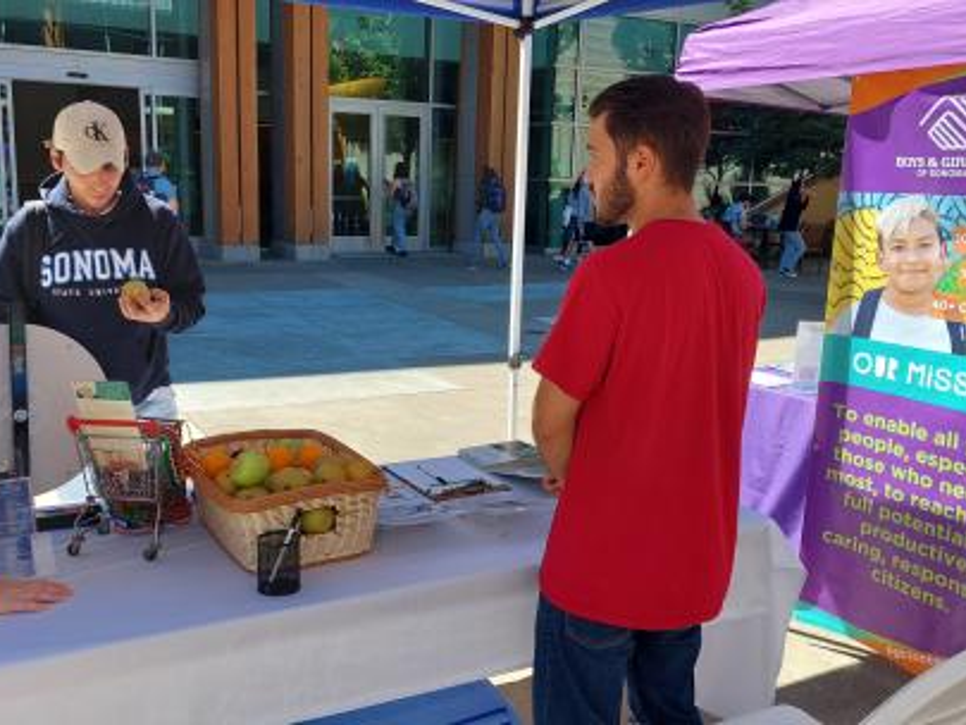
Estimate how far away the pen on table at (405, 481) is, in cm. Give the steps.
Opposite edges: (381, 467), (435, 500)
Actual span ≈ 15.4 cm
Span in pixels = √((435 − 381)² + (500 − 467)²) = 63 px
Focal length ≈ 970 px
Distance from the camera = focal length × actual span / span in pixels = 970 × 15.4 / 63 = 237.1 cm
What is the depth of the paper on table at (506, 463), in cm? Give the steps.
Opposite edges: (457, 453), (542, 465)
Actual span ≈ 23.3 cm
Span in pixels = √((542 − 457)² + (465 − 453)²) = 86 px
Distance from the camera = focal length × actual span / span in pixels = 970 × 23.3 / 86 = 262.8 cm
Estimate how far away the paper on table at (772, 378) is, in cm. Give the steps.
Opposite edges: (750, 376), (793, 380)
Actual span ≈ 18.4 cm
Span in pixels = √((793 − 750)² + (380 − 376)²) = 43 px
Distance from the camera = focal length × actual span / span in pixels = 970 × 18.4 / 43 = 415.1 cm
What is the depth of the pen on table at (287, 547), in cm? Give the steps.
Opposite edges: (297, 510), (293, 593)
Actual span ≈ 15.2 cm
Span in pixels = √((297 − 293)² + (593 − 510)²) = 83 px
Distance from the camera = focal length × actual span / span in pixels = 970 × 15.2 / 83 = 177.6 cm
